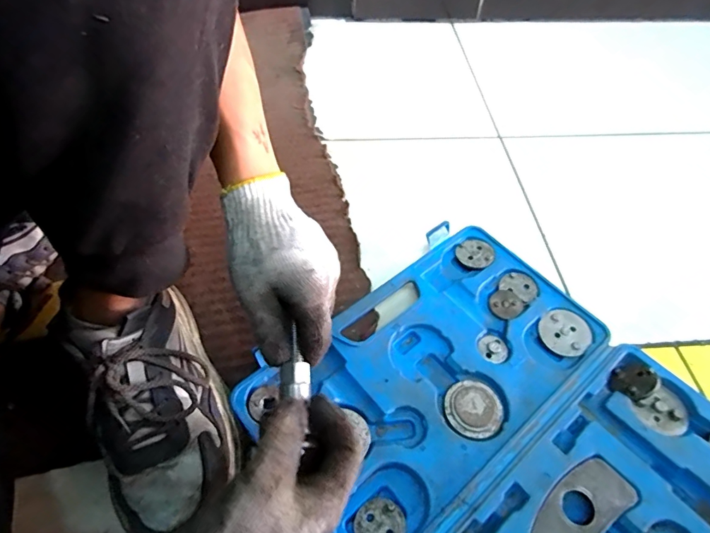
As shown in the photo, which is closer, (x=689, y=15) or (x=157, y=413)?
(x=157, y=413)

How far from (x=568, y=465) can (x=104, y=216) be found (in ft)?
1.299

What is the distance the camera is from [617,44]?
94.5cm

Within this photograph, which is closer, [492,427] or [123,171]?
[123,171]

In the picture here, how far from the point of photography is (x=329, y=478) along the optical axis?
287 mm

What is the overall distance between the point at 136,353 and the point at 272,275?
0.418ft

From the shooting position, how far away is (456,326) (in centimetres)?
46.3

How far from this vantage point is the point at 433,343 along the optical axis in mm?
455

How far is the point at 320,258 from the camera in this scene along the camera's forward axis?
0.340 m

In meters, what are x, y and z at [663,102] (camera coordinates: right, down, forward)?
(0.631, -0.334, 0.911)

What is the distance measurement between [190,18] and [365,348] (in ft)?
1.043

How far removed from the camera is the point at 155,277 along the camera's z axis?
310 mm

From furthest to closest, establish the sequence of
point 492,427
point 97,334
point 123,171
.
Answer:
1. point 492,427
2. point 97,334
3. point 123,171

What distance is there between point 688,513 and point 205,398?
404 mm

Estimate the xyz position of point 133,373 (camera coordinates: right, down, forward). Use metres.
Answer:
(-0.172, 0.083, 0.349)

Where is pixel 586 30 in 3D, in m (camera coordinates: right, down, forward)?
(0.499, -0.509, 0.963)

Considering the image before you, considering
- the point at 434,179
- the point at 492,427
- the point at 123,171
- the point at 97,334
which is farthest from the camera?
the point at 434,179

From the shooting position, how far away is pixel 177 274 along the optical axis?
0.319 meters

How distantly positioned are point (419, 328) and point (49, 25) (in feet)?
1.243

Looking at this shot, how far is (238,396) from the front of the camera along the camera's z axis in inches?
15.82

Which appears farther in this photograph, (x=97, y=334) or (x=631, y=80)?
(x=631, y=80)

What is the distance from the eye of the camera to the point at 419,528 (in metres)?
0.350

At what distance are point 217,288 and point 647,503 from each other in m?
0.451
